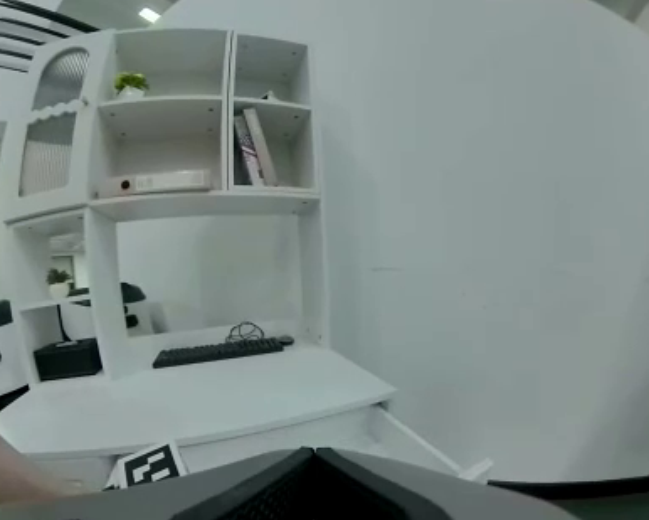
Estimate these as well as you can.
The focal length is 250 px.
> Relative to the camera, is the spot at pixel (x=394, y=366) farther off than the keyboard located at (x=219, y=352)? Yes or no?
Yes
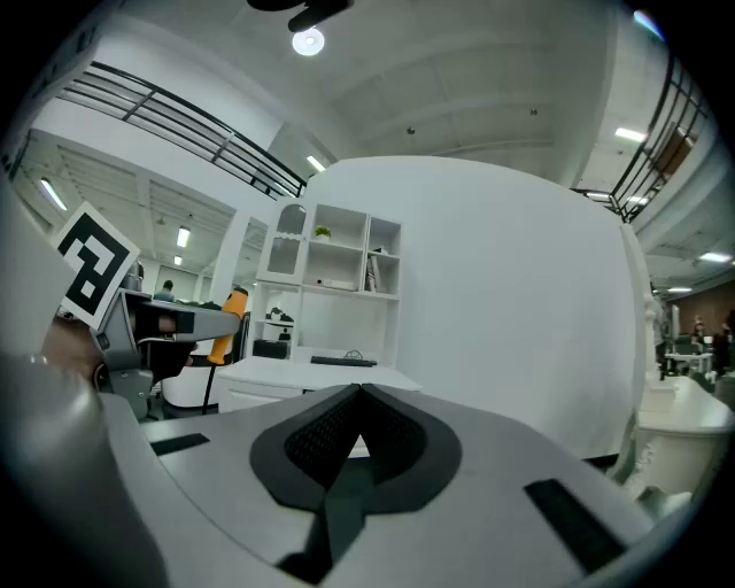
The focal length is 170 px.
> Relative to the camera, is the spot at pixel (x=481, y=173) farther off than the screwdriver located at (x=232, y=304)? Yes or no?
Yes
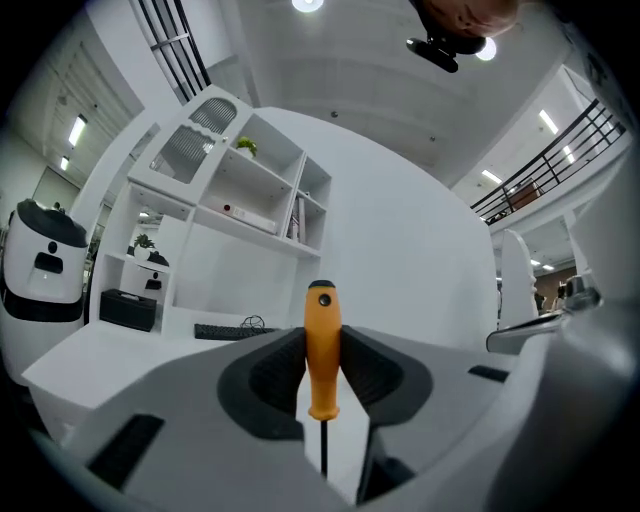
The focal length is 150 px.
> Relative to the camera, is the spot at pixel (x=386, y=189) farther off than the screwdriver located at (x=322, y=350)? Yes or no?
Yes
